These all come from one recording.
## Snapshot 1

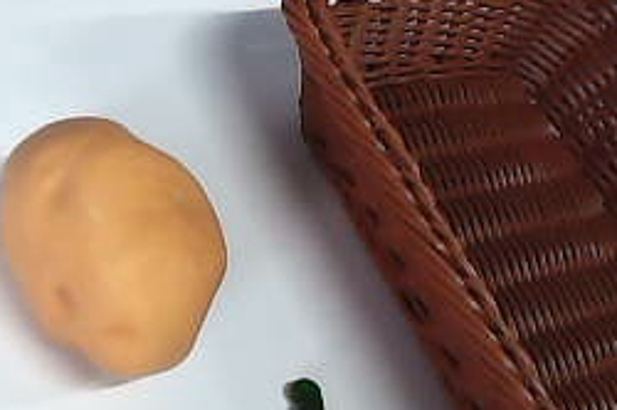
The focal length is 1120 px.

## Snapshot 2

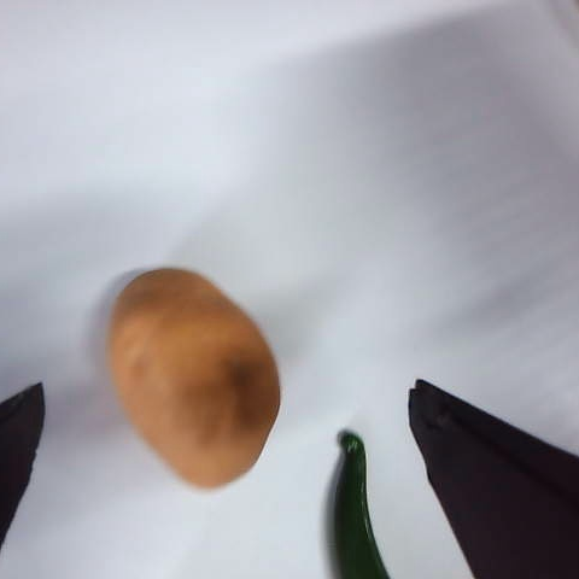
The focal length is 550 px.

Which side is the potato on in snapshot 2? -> left
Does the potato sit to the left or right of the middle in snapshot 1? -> left
